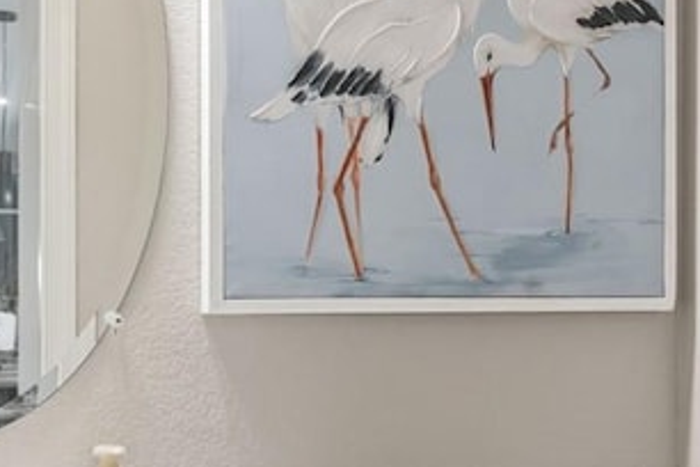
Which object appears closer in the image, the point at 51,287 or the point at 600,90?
the point at 51,287

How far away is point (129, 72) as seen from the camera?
156 cm

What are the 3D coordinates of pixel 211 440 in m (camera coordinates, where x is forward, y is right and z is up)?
(1.58, -0.17, -0.25)

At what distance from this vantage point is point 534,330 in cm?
176

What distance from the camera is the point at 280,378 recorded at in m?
1.62

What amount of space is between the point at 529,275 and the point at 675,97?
336 millimetres

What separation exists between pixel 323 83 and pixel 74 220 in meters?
0.35

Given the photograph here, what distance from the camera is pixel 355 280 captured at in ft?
5.37

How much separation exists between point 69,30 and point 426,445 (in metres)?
0.69

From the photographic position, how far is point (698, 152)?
182cm

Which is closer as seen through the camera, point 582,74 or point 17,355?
point 17,355

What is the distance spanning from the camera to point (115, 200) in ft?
5.06

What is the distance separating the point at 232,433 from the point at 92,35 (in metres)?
0.51

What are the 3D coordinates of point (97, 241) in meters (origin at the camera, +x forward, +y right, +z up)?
(1.53, -0.30, -0.01)

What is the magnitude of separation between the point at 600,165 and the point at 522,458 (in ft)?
1.32

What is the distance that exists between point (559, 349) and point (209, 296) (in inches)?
19.8

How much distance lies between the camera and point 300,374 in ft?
5.36

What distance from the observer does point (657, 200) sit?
1805 millimetres

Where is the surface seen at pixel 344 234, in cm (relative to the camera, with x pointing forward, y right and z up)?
(163, -1, 0)

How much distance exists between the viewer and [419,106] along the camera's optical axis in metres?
1.68
